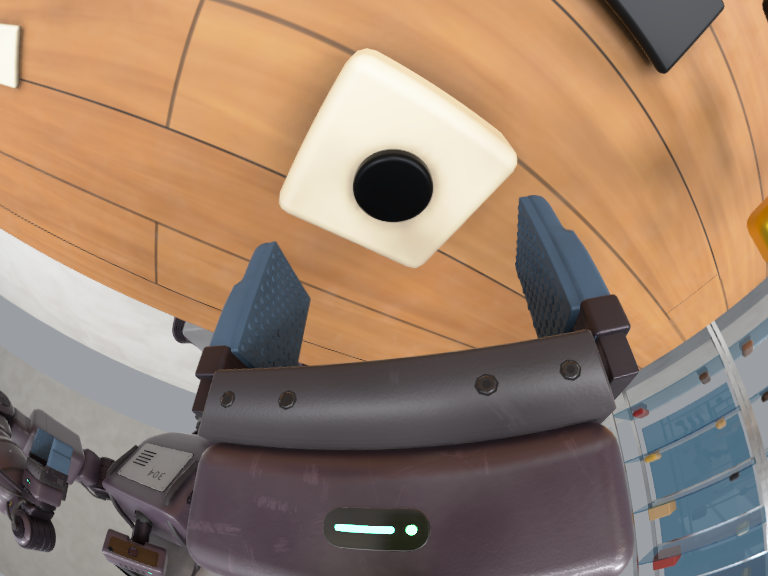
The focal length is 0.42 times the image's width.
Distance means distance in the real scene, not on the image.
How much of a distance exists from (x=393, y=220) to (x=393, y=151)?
49 mm

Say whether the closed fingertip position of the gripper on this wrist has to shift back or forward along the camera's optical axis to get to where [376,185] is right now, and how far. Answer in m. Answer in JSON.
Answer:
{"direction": "forward", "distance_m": 0.065}

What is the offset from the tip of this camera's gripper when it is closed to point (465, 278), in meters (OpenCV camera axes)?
(0.090, 0.003, 0.249)

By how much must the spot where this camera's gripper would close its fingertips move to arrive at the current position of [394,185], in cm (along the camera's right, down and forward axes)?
(0.0, -5.0, 6.5)

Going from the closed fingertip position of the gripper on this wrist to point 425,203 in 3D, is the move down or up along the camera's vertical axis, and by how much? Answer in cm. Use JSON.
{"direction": "up", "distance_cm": 4.1}

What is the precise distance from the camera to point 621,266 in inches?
13.85

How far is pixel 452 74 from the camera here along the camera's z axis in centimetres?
20.8

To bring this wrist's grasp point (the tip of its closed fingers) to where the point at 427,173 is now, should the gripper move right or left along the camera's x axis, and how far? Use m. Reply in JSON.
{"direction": "right", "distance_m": 0.020}

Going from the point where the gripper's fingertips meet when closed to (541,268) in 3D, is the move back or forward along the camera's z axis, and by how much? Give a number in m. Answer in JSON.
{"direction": "back", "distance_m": 0.036}

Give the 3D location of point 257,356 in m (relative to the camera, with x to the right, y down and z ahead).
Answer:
(-0.042, 0.023, 0.101)

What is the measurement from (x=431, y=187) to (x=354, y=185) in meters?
0.049

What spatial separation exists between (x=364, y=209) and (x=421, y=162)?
49 millimetres

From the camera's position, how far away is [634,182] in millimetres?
260

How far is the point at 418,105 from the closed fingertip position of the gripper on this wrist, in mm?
97

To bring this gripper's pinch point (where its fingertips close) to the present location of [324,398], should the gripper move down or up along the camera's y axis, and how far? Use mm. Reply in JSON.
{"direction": "down", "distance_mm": 38}

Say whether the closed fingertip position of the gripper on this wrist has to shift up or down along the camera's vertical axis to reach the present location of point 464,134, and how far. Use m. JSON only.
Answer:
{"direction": "up", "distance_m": 0.078}

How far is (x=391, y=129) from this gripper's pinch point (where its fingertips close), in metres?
0.092

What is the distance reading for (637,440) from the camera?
2.248 meters

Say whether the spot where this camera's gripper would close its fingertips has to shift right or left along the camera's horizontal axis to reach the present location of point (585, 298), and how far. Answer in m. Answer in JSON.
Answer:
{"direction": "right", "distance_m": 0.045}

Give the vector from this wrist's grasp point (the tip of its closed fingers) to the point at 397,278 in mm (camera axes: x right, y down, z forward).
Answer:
(9, 3, 252)
